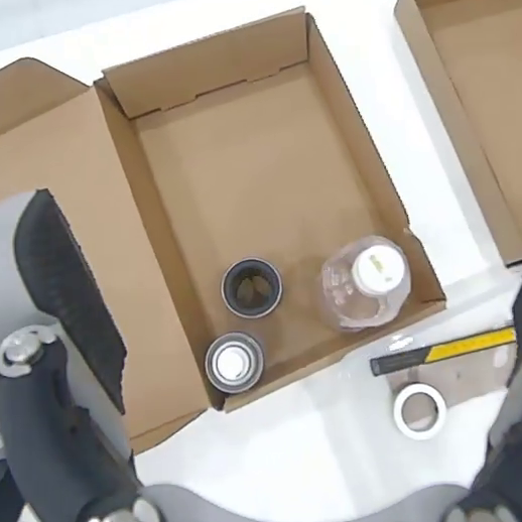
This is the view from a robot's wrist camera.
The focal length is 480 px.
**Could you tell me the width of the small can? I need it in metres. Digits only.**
0.043

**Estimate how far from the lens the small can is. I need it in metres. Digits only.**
0.356

